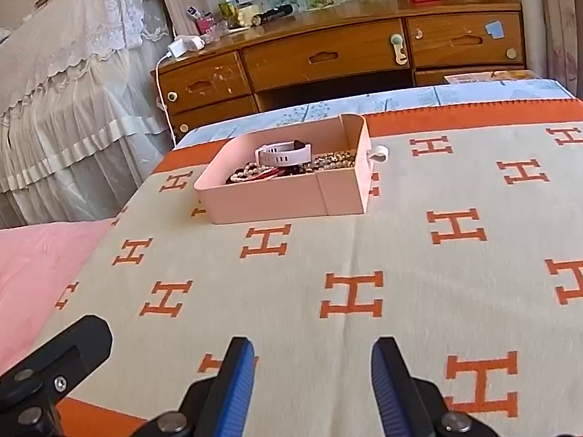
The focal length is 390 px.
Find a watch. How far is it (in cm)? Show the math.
Position in the image: (284, 155)
Edge pixels: (255, 156), (311, 152)
Span in pixels = sqrt((311 - 255)^2 + (156 - 152)^2) = 56 px
Actual span ≈ 6.1 cm
Distance = focal length * actual span / span in pixels = 390 * 6.1 / 56 = 42.5 cm
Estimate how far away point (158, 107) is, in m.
1.314
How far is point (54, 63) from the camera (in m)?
1.198
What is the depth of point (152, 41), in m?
1.240
